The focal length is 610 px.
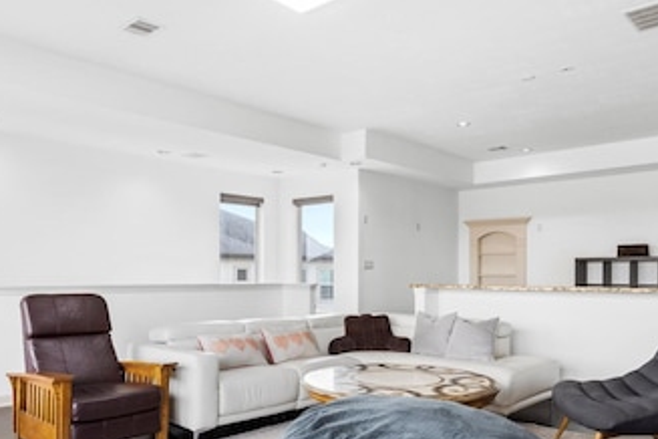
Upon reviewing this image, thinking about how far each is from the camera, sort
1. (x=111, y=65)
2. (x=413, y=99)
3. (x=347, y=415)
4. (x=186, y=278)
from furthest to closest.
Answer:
1. (x=186, y=278)
2. (x=413, y=99)
3. (x=111, y=65)
4. (x=347, y=415)

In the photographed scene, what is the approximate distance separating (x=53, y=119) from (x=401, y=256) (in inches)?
182

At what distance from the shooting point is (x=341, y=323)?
595 centimetres

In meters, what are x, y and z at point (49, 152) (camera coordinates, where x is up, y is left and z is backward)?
(0.73, 3.10, -6.77)

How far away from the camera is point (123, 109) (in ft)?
16.9

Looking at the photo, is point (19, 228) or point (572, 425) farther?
point (19, 228)

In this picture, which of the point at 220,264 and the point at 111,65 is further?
the point at 220,264

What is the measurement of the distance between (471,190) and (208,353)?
619 cm

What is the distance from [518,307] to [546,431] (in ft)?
5.94

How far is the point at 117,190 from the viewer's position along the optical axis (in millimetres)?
7338

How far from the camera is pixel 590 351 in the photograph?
5.51m

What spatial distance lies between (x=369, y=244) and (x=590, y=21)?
4.07 metres

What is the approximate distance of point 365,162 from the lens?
7.22 meters

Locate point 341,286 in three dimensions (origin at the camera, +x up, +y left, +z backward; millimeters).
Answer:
(-878, -145, -7729)

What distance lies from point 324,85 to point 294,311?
3486mm

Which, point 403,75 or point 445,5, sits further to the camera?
point 403,75

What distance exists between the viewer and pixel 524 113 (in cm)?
634

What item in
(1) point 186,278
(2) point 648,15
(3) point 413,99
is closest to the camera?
(2) point 648,15

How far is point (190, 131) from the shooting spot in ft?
19.2

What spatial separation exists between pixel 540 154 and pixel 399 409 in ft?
21.8

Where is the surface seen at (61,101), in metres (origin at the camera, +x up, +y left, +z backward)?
(0.91, 2.11, -4.86)

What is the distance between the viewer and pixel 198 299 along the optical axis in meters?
6.91

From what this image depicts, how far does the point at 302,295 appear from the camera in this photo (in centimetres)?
795
